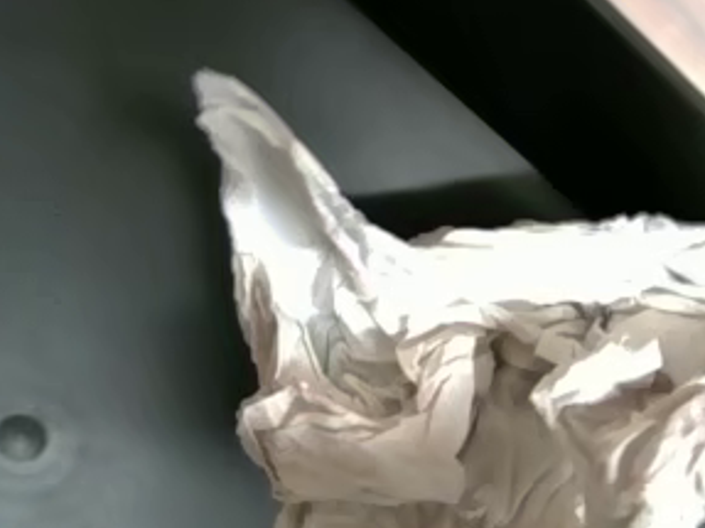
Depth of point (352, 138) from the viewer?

12.0 centimeters

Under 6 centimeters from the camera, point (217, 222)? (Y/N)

N

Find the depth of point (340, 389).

10.8 centimeters

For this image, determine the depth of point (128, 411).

12.5 centimeters

